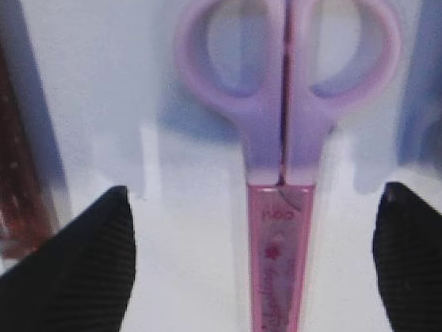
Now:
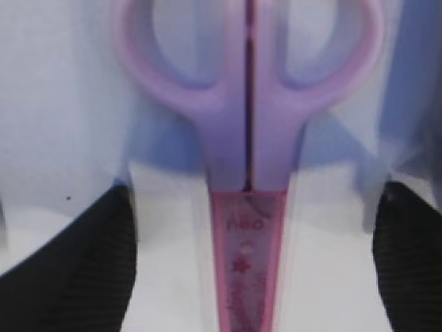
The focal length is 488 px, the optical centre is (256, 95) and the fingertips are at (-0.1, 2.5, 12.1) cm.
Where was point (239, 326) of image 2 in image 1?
[270, 310]
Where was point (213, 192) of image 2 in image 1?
[251, 186]
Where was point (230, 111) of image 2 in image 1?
[269, 115]
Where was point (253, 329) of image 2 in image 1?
[283, 314]
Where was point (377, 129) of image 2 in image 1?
[395, 131]
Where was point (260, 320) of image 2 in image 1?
[289, 305]
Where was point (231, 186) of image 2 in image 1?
[267, 180]
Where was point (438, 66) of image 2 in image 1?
out of view
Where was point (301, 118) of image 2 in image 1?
[329, 122]
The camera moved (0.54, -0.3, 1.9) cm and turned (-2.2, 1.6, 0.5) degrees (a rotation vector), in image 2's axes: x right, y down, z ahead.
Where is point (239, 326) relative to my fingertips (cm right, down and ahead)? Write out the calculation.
Match in image 1: (270, 310)
Lens distortion: small
With the camera's turn undone = (270, 310) rotated by (2.2, -1.6, -0.5) degrees = (258, 288)
Disparity in y = 288 - 326 = -38 px
Pixels from centre = 288 - 95 = 193 px
Depth = (focal length * move down - pixels from centre * move ahead) / disparity = (488 * (-0.3) - 193 * 1.9) / (-38) = (-146.4 - 366.7) / (-38) = -513.1 / (-38) = 13.5 cm
Right of the camera = (x - centre x) * depth / focal length = (239 - 256) * 13.5 / 488 = -0.5 cm
Down from the camera = (y - centre y) * depth / focal length = (326 - 95) * 13.5 / 488 = 6.4 cm
From the fingertips = (right, down, depth) - fingertips = (-0.5, 6.4, 13.5) - (-0.1, 2.5, 12.1) = (-0.4, 3.9, 1.4) cm
Between the fingers? no
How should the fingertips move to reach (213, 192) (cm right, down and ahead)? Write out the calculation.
Match in image 1: (251, 186)
Lens distortion: small
With the camera's turn undone = (251, 186) rotated by (2.2, -1.6, -0.5) degrees = (238, 167)
Disparity in x = 238 - 213 = 25 px
Pixels from centre = 238 - 256 = -18 px
Depth = (focal length * move right - pixels from centre * move ahead) / disparity = (488 * 0.54 - (-18) * 1.9) / 25 = (263.52 - (-34.2)) / 25 = 297.72 / 25 = 11.9 cm
Right of the camera = (x - centre x) * depth / focal length = (213 - 256) * 11.9 / 488 = -1.0 cm
Down from the camera = (y - centre y) * depth / focal length = (192 - 95) * 11.9 / 488 = 2.4 cm
From the fingertips = (right, down, depth) - fingertips = (-1.0, 2.4, 11.9) - (-0.1, 2.5, 12.1) = (-0.9, -0.1, -0.2) cm
Between the fingers? yes
